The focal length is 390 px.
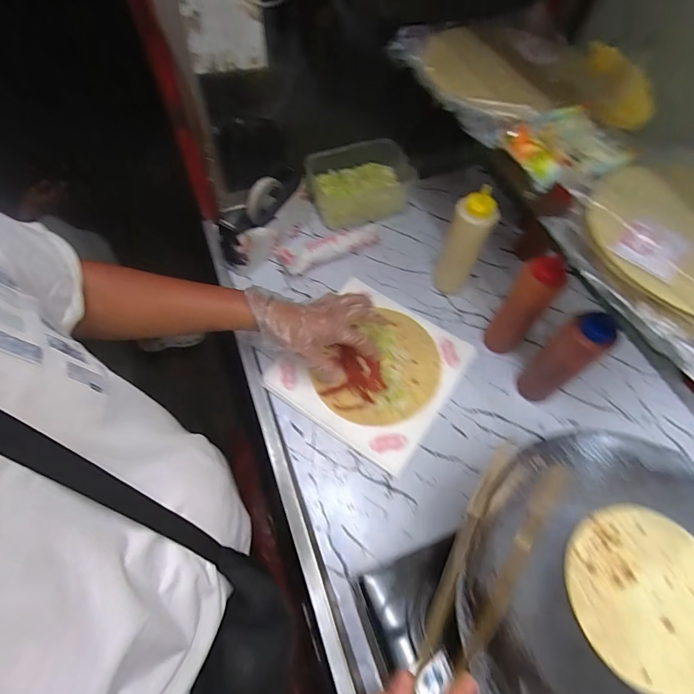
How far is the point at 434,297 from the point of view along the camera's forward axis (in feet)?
2.39

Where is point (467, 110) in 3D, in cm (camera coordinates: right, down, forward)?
(16.8, -32.8, 54.2)

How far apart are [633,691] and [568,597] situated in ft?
0.26

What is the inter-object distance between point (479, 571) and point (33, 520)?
364 millimetres

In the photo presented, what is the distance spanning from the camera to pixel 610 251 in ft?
1.25

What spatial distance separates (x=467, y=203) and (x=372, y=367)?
0.29 m

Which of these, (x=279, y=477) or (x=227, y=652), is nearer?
(x=227, y=652)

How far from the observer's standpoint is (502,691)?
33.9 cm

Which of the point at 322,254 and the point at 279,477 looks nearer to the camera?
the point at 279,477

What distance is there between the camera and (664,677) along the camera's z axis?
1.142 feet

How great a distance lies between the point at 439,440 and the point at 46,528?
18.73 inches

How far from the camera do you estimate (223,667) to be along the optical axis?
1.297 feet

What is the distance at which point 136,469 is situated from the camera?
0.31 m

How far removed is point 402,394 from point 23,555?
1.575ft

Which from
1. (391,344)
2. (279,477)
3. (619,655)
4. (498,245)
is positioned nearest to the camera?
(619,655)

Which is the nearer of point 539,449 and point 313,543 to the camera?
point 539,449

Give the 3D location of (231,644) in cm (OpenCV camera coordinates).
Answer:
(-11.8, 30.4, 39.8)

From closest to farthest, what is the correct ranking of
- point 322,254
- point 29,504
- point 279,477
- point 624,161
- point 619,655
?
point 29,504, point 619,655, point 624,161, point 279,477, point 322,254

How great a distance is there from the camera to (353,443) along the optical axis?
57.6cm

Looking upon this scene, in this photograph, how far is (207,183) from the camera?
0.74 metres

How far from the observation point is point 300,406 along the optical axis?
0.60m

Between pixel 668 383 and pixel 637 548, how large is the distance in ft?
1.20

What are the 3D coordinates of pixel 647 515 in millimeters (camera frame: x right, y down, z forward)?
(316, 177, 411)
